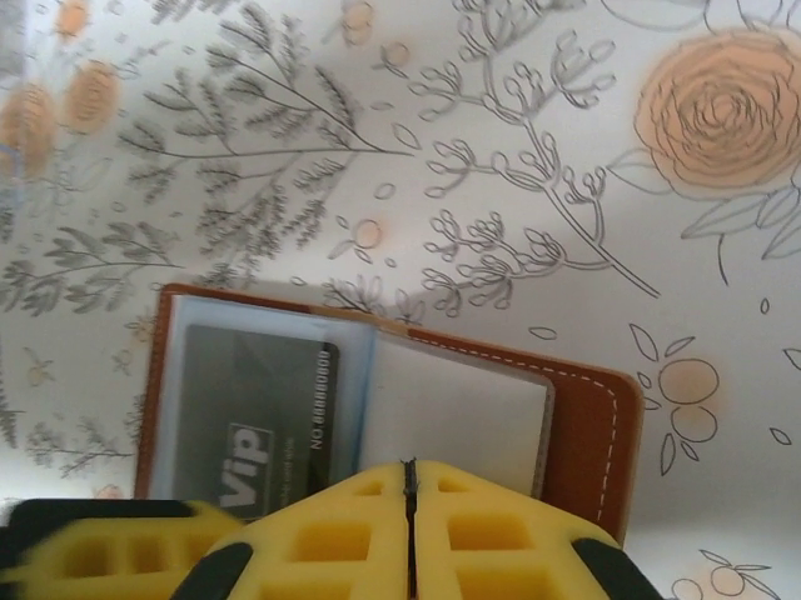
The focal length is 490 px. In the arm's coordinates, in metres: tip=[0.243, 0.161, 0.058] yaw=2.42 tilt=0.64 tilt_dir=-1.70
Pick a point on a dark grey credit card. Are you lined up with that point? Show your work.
Dark grey credit card: at (257, 390)
Going straight down, the gripper lands at: (451, 455)
Error right in the image ≈ -0.056 m
Error up in the image ≈ 0.014 m
Image right, in the arm's axes = (cos(yaw), sin(yaw)) = (cos(2.42), sin(2.42)) = (-0.751, 0.661)
Image up, in the arm's axes = (-sin(yaw), cos(yaw)) = (-0.661, -0.751)
Move = error right × image right + error up × image up = -0.056 × (-0.751, 0.661) + 0.014 × (-0.661, -0.751) = (0.033, -0.048) m
Target = tip + move = (0.243, 0.161) + (0.033, -0.048) = (0.276, 0.113) m
Length of the move = √(0.033² + (-0.048)²) = 0.058 m
Lined up (within 0.02 m)? 0.058 ≥ 0.02, so no
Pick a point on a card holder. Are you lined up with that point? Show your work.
Card holder: at (580, 443)
Going straight down, the gripper lands at: (451, 455)
Error right in the image ≈ 0.030 m
Error up in the image ≈ 0.004 m
Image right, in the arm's axes = (cos(yaw), sin(yaw)) = (cos(2.42), sin(2.42)) = (-0.751, 0.661)
Image up, in the arm's axes = (-sin(yaw), cos(yaw)) = (-0.661, -0.751)
Move = error right × image right + error up × image up = 0.030 × (-0.751, 0.661) + 0.004 × (-0.661, -0.751) = (-0.025, 0.017) m
Target = tip + move = (0.243, 0.161) + (-0.025, 0.017) = (0.218, 0.178) m
Length of the move = √((-0.025)² + 0.017²) = 0.030 m
Lined up (within 0.02 m)? 0.030 ≥ 0.02, so no
